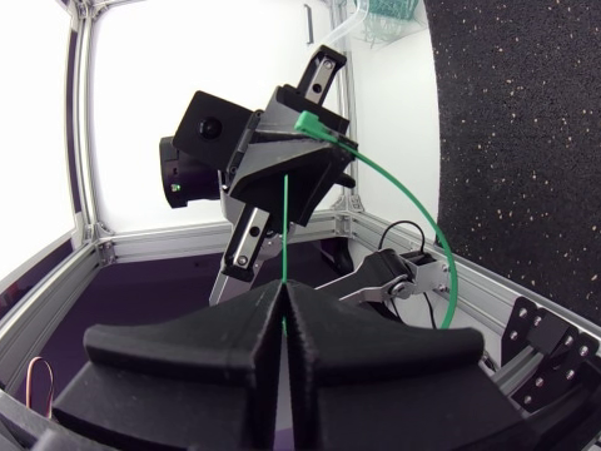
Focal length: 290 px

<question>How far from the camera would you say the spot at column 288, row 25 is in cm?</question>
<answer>67.9</answer>
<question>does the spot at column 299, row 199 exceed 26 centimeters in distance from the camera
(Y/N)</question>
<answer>N</answer>
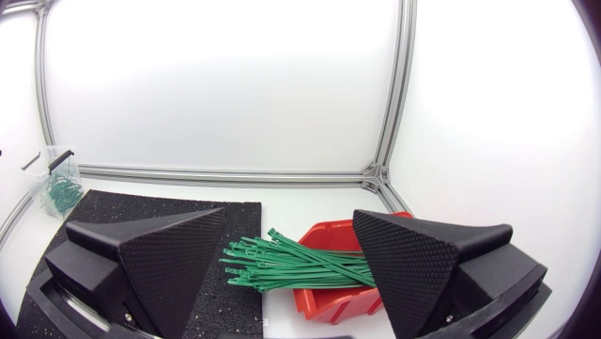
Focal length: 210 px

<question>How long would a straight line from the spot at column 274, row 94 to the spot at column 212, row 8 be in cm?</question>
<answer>28.9</answer>
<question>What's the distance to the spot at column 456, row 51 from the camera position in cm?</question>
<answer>31.1</answer>
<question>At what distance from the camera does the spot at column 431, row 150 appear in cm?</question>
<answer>43.0</answer>
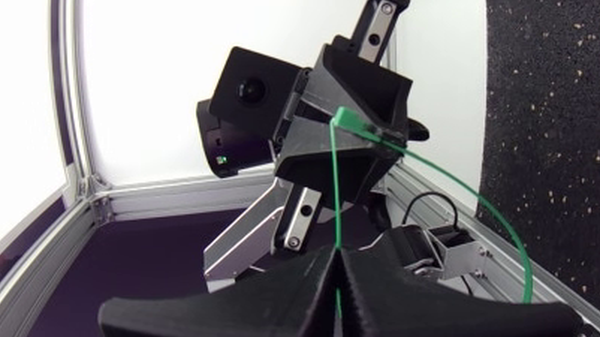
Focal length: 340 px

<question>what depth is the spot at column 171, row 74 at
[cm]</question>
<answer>71.8</answer>
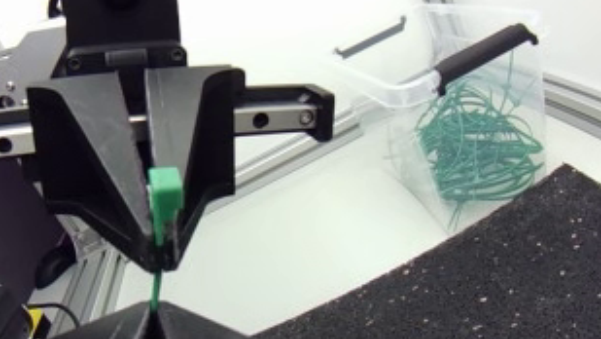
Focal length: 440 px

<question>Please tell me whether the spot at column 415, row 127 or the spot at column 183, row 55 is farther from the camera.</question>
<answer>spot at column 415, row 127</answer>
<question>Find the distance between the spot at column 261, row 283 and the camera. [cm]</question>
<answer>51.0</answer>
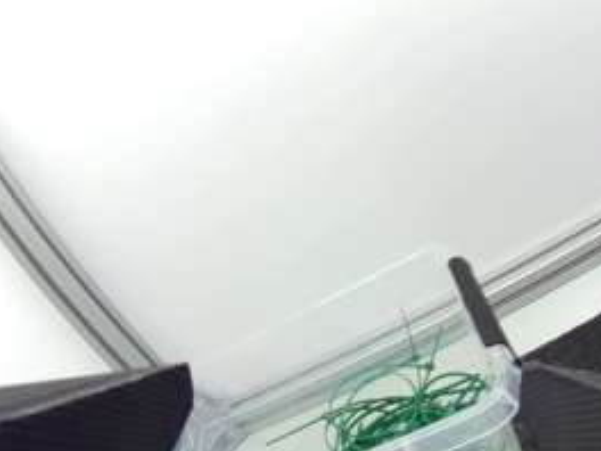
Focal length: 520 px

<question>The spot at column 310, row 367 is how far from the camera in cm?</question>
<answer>49.2</answer>
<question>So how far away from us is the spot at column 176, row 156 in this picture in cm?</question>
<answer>51.6</answer>
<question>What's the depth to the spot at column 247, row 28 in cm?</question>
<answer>46.2</answer>
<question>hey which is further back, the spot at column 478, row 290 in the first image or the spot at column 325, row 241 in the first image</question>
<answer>spot at column 325, row 241 in the first image</answer>
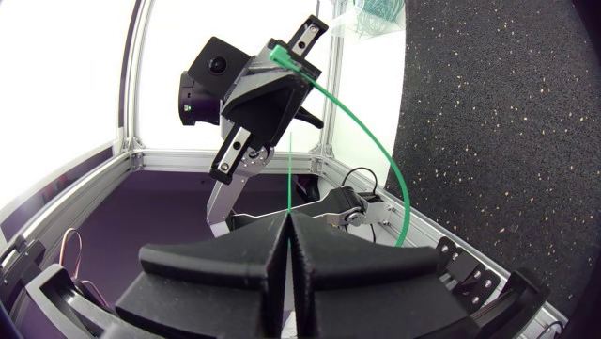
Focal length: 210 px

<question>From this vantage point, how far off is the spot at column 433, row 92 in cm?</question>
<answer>36.2</answer>
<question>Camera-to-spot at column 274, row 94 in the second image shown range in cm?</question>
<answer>54.6</answer>
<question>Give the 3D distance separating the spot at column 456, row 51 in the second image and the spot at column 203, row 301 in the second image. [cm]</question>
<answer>68.9</answer>
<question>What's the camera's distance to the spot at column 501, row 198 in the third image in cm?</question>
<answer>41.5</answer>
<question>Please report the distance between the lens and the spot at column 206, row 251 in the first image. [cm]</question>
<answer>73.8</answer>
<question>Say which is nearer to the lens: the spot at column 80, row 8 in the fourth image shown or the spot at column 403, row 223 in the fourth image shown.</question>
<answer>spot at column 80, row 8 in the fourth image shown</answer>
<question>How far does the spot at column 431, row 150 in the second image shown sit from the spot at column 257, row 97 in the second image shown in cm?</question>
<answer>46.0</answer>
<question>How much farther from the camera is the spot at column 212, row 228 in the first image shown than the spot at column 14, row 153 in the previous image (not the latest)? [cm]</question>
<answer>21.3</answer>
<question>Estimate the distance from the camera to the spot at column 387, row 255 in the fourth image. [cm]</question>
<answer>46.1</answer>
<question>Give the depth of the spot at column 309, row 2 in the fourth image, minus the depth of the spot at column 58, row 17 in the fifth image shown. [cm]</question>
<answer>24.8</answer>
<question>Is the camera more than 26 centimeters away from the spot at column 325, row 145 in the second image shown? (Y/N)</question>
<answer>Y</answer>
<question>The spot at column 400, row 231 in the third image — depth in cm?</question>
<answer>46.9</answer>
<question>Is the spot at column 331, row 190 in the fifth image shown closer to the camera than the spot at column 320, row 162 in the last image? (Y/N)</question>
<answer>Y</answer>
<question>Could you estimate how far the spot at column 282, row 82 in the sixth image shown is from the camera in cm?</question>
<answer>9.3</answer>
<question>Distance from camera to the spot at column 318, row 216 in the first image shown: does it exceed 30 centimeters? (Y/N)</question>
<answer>Y</answer>
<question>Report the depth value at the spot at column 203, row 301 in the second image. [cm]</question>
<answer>28.2</answer>
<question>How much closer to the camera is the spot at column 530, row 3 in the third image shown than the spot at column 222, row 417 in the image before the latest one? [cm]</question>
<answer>25.6</answer>
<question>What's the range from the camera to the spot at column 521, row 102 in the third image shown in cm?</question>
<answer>35.2</answer>
